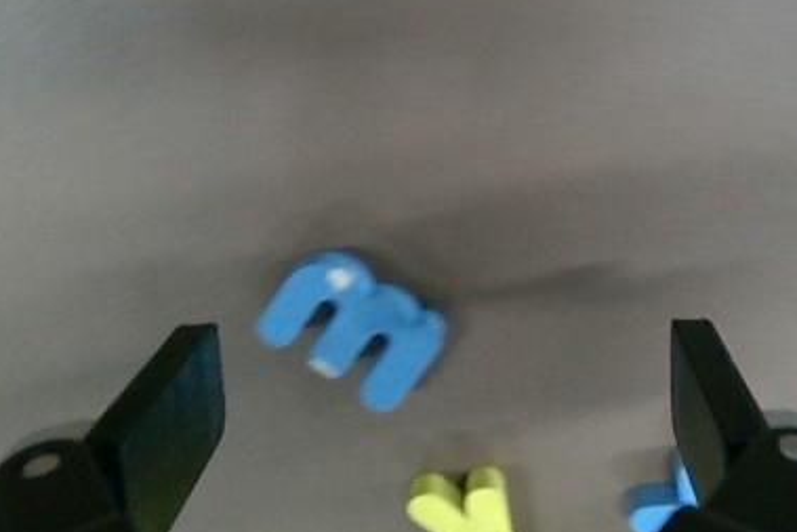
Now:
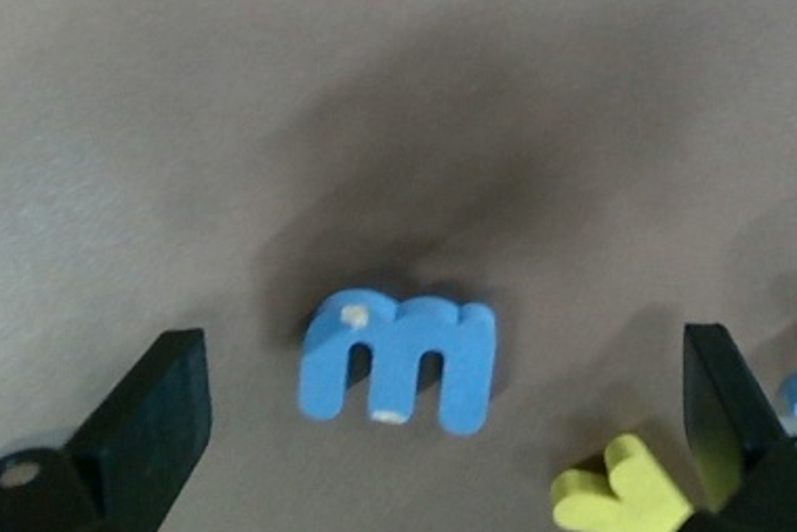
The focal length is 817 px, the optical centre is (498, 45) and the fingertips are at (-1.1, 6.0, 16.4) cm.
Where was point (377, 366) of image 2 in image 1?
[335, 325]
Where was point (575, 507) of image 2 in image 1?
[427, 506]
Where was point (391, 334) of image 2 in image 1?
[359, 305]
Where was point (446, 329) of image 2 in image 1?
[405, 322]
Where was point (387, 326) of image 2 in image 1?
[360, 299]
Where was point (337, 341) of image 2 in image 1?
[314, 291]
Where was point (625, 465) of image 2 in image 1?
[483, 493]
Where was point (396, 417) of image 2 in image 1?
[329, 370]
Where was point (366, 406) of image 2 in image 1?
[310, 351]
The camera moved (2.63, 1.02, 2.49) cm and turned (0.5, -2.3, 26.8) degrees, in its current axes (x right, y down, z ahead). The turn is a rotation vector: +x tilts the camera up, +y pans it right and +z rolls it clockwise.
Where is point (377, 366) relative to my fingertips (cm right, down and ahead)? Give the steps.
Match in image 1: (335, 325)
Lens distortion: small
Corrected for the turn = (335, 325) rotated by (-0.5, 2.3, -26.8) degrees = (512, 368)
Parallax in x = 512 - 377 = 135 px
Pixels from centre = 512 - 498 = 14 px
Depth = (focal length * move right - pixels from centre * move ahead) / parallax = (817 * 2.63 - 14 * 2.49) / 135 = (2148.71 - 34.86) / 135 = 2113.85 / 135 = 15.7 cm
Right of the camera = (x - centre x) * depth / focal length = (377 - 498) * 15.7 / 817 = -2.3 cm
Down from the camera = (y - centre y) * depth / focal length = (366 - 45) * 15.7 / 817 = 6.2 cm
From the fingertips = (right, down, depth) - fingertips = (-2.3, 6.2, 15.7) - (-1.1, 6.0, 16.4) = (-1.2, 0.2, -0.7) cm
Between the fingers? yes
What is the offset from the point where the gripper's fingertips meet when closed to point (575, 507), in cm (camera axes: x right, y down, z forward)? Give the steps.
Match in image 1: (427, 506)
Lens distortion: small
Corrected for the turn = (427, 506) rotated by (-0.5, 2.3, -26.8) degrees = (677, 491)
Parallax in x = 677 - 575 = 102 px
Pixels from centre = 677 - 498 = 179 px
Depth = (focal length * move right - pixels from centre * move ahead) / parallax = (817 * 2.63 - 179 * 2.49) / 102 = (2148.71 - 445.71) / 102 = 1703 / 102 = 16.7 cm
Right of the camera ≈ 1.6 cm
Down from the camera ≈ 9.6 cm
From the fingertips = (right, down, depth) - fingertips = (1.6, 9.6, 16.7) - (-1.1, 6.0, 16.4) = (2.7, 3.6, 0.3) cm
Between the fingers? no
